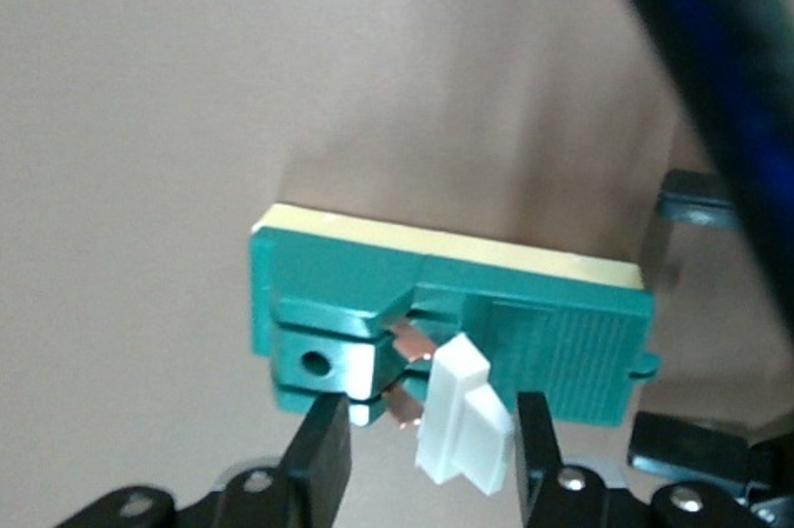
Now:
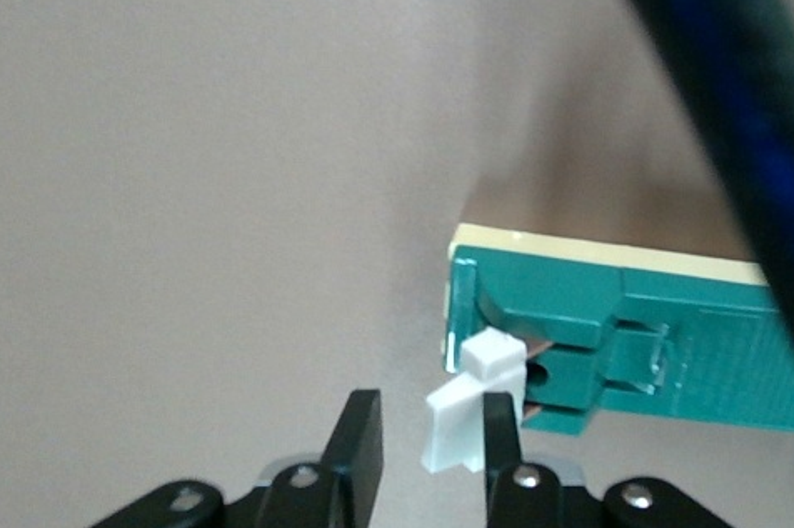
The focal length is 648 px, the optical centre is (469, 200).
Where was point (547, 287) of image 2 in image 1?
[340, 270]
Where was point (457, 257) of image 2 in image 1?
[259, 239]
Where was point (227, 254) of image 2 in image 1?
[36, 228]
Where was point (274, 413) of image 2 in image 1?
[94, 401]
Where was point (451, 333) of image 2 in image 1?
[248, 318]
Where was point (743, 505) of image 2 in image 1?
hidden
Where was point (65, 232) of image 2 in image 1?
out of view
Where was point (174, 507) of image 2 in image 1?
on the gripper
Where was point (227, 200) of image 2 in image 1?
[33, 170]
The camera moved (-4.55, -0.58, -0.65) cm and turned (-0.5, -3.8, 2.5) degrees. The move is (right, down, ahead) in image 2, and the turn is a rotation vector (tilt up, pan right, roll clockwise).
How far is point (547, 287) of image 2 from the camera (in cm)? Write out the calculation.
Same point in image 1: (340, 270)
Lens distortion: small
Without the rotation = (340, 270) rotated by (0.5, 3.8, -2.5) degrees = (387, 268)
Shift in x = 387 - 547 = -160 px
Pixels from centre = 387 - 469 = -82 px
Depth = (focal length × move right - pixels from centre × move ahead) / shift = (648 × (-4.55) - (-82) × (-0.65)) / (-160) = (-2948.4 - 53.3) / (-160) = -3001.7 / (-160) = 18.8 cm
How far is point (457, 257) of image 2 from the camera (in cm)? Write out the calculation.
Same point in image 1: (259, 239)
Lens distortion: small
Without the rotation = (259, 239) rotated by (0.5, 3.8, -2.5) degrees = (307, 241)
Shift in x = 307 - 457 = -150 px
Pixels from centre = 307 - 469 = -162 px
Depth = (focal length × move right - pixels from centre × move ahead) / shift = (648 × (-4.55) - (-162) × (-0.65)) / (-150) = (-2948.4 - 105.3) / (-150) = -3053.7 / (-150) = 20.4 cm
